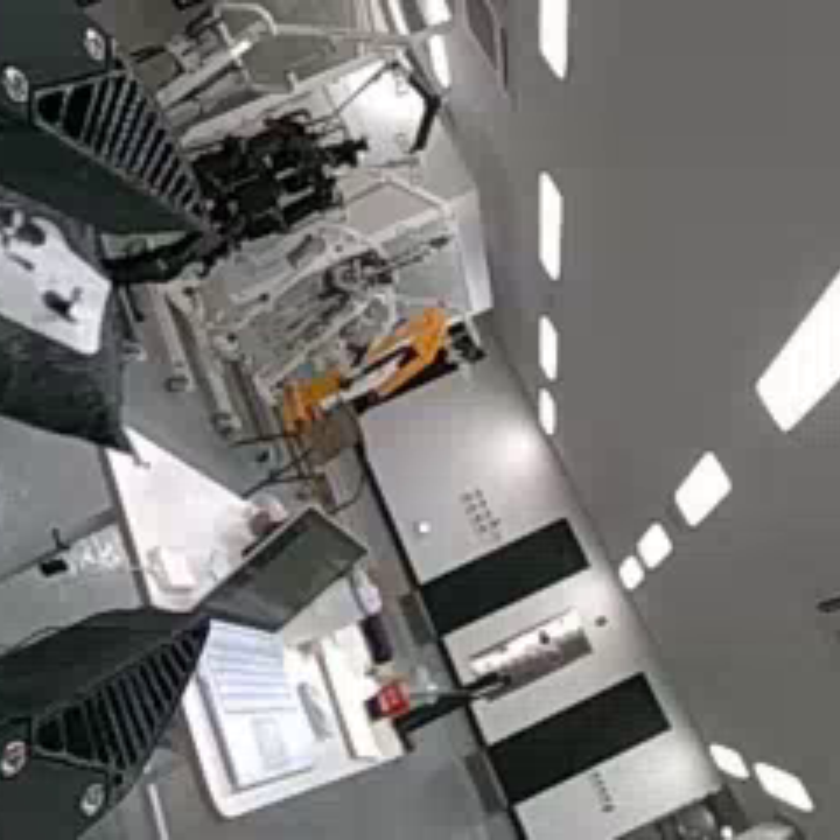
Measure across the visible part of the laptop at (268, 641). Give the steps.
Actual span ≈ 36.5 cm
Opposite edges: (234, 780), (301, 512)
Apparent span = sqrt((301 - 234)^2 + (780 - 512)^2) = 276 px
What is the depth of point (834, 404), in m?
3.217
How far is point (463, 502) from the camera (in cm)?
791.7
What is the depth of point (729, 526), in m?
5.033
